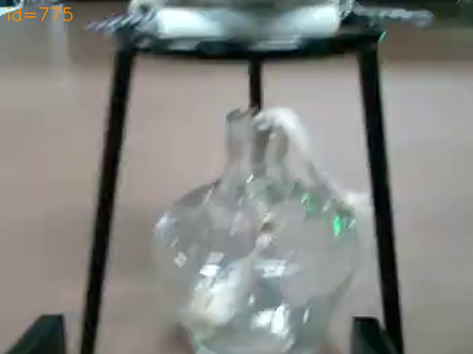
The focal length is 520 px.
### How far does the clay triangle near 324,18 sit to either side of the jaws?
right by 31 millimetres

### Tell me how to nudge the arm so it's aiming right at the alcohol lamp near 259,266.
right by 15 millimetres; up by 12 millimetres

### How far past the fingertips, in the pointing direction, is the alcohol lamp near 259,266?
around 20 millimetres

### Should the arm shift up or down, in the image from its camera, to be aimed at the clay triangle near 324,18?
up

